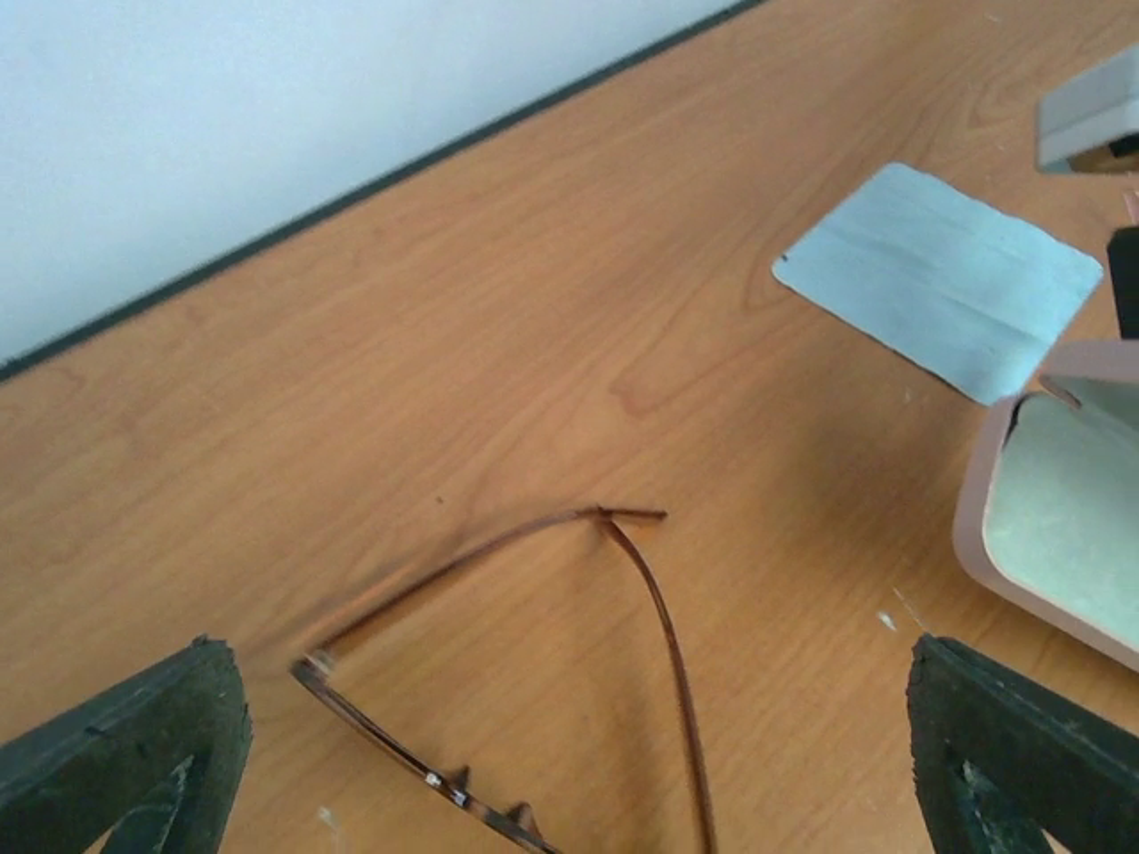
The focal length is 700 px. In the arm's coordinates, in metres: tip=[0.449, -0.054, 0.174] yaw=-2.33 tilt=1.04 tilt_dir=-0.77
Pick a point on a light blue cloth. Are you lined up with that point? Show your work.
Light blue cloth: pixel (954, 283)
Going straight down, the gripper lands at: (564, 816)
Error right in the image ≈ 0.209 m
Error up in the image ≈ 0.252 m
Image right, in the arm's axes = (cos(yaw), sin(yaw)) = (cos(-2.33), sin(-2.33)) = (-0.688, -0.725)
Image up, in the arm's axes = (-sin(yaw), cos(yaw)) = (0.725, -0.688)
Move = error right × image right + error up × image up = 0.209 × (-0.688, -0.725) + 0.252 × (0.725, -0.688) = (0.039, -0.325) m
Goal = tip + move = (0.449, -0.054) + (0.039, -0.325) = (0.488, -0.379) m
Distance to move = √(0.039² + (-0.325)²) = 0.327 m
Lined up (within 0.02 m)? 0.327 ≥ 0.02, so no
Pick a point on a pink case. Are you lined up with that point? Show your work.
Pink case: pixel (1093, 365)
Going straight down, the gripper lands at: (564, 816)
Error right in the image ≈ 0.156 m
Error up in the image ≈ 0.108 m
Image right, in the arm's axes = (cos(yaw), sin(yaw)) = (cos(-2.33), sin(-2.33)) = (-0.688, -0.725)
Image up, in the arm's axes = (-sin(yaw), cos(yaw)) = (0.725, -0.688)
Move = error right × image right + error up × image up = 0.156 × (-0.688, -0.725) + 0.108 × (0.725, -0.688) = (-0.029, -0.187) m
Goal = tip + move = (0.449, -0.054) + (-0.029, -0.187) = (0.420, -0.241) m
Distance to move = √((-0.029)² + (-0.187)²) = 0.189 m
Lined up (within 0.02 m)? 0.189 ≥ 0.02, so no
